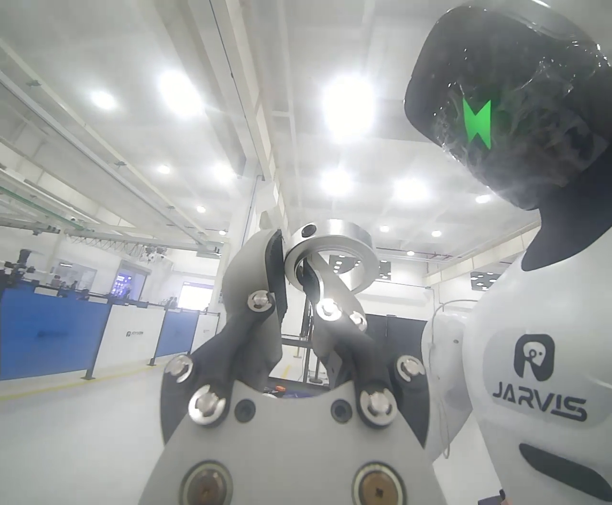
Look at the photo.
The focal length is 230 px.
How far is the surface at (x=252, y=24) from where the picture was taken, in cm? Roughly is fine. About 366 cm from the camera.
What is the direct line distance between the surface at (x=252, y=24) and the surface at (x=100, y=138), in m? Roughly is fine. Estimated: 3.49 m.
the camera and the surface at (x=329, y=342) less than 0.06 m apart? no
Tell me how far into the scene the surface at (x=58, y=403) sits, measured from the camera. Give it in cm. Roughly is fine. 222 cm, roughly.
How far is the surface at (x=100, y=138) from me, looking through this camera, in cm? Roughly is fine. About 414 cm from the camera.
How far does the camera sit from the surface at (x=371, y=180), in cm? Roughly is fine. About 599 cm.
